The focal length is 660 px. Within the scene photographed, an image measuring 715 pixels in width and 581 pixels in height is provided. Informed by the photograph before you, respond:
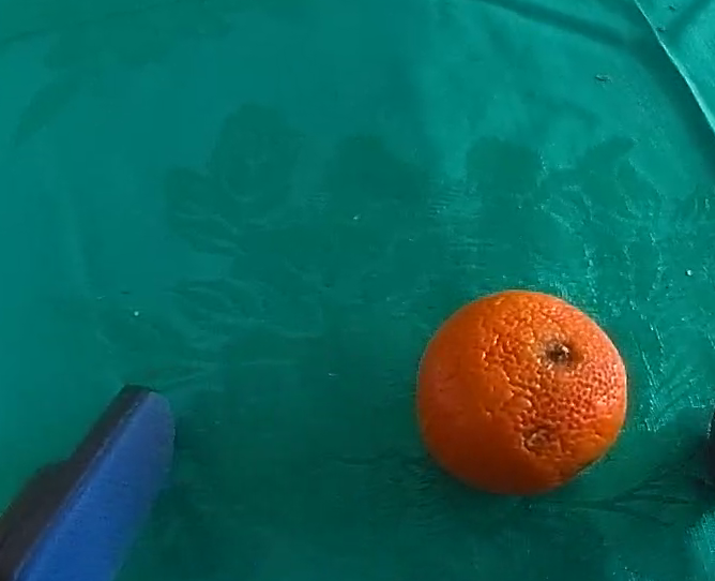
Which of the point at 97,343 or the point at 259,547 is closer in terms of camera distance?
the point at 259,547

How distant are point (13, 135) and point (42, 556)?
0.433ft

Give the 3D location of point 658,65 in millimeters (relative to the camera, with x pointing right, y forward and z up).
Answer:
(79, 154, 58)

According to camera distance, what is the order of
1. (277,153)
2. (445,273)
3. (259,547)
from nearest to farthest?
(259,547) → (445,273) → (277,153)

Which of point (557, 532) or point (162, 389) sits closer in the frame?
point (557, 532)

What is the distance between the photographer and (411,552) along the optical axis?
10.5 cm

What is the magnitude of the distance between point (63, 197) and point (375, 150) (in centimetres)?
7.8

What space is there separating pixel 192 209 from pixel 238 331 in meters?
0.03

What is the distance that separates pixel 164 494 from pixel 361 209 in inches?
2.80

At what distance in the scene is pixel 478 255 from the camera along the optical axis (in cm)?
13.2

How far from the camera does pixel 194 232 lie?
143 mm

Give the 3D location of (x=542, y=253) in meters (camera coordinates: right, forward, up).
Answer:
(0.037, 0.130, 0.007)

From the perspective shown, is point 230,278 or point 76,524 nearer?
point 76,524

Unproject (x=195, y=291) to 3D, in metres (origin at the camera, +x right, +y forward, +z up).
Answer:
(-0.034, 0.135, -0.001)

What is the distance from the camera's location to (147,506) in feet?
0.35

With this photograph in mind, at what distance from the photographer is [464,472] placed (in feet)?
0.32

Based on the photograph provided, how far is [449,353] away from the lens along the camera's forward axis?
9.7 cm

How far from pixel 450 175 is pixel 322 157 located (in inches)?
1.17

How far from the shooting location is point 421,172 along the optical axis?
144 mm

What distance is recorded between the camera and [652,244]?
0.13 meters

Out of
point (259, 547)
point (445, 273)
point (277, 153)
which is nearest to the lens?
point (259, 547)

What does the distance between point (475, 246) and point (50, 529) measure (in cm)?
9.5

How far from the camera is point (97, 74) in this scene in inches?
6.87
